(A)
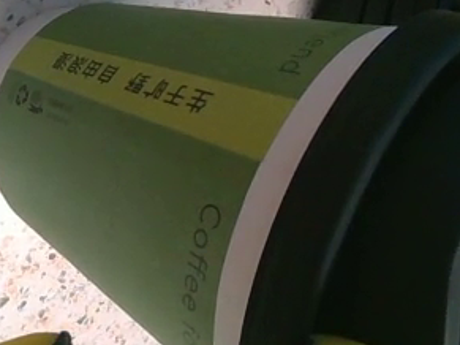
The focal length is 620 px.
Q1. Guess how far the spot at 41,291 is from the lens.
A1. 19.6 cm

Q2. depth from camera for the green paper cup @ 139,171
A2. 10.5 cm

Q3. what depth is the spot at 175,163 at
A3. 10.0 cm

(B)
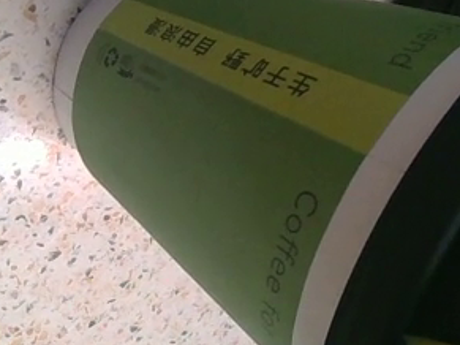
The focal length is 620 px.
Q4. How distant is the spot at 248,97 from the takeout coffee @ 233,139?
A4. 0.8 cm

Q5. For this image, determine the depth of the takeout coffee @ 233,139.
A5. 10.7 cm

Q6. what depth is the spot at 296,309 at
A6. 9.4 cm

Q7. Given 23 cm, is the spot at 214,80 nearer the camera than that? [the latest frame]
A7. Yes

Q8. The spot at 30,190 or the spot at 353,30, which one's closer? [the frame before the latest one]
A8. The spot at 353,30

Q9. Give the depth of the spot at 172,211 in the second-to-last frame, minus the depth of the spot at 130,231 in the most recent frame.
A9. -11.1 cm

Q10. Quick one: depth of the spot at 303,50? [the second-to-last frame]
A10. 10.0 cm

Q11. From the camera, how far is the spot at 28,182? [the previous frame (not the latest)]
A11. 13.6 cm

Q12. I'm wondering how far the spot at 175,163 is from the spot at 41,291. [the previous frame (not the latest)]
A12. 11.6 cm

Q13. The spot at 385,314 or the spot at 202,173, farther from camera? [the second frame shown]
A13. The spot at 202,173

